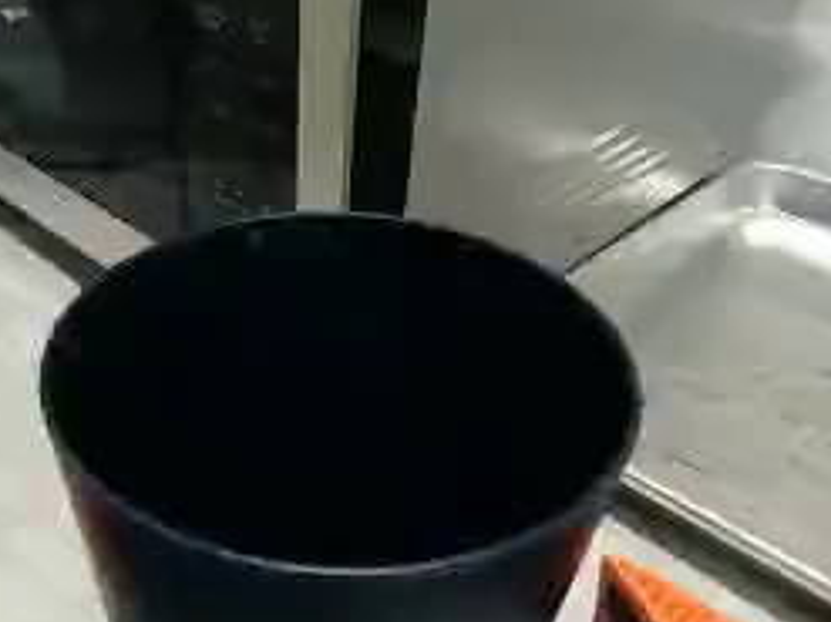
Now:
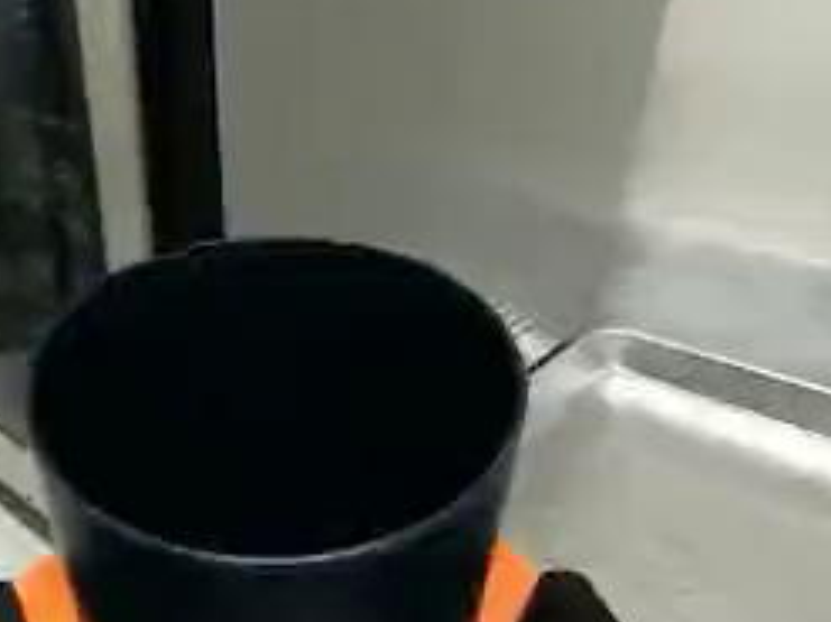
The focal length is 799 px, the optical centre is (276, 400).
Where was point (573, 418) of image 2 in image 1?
[715, 254]
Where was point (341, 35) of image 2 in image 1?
out of view
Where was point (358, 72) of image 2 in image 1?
out of view
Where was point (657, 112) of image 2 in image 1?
out of view
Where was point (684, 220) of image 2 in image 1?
out of view
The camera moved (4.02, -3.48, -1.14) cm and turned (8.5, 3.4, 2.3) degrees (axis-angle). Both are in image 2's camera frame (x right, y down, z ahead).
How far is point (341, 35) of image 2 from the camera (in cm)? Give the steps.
In image 1: out of view, so can't triangulate
Depth ≈ 25.1 cm
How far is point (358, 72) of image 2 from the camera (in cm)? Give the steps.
In image 1: out of view, so can't triangulate
Depth ≈ 26.3 cm
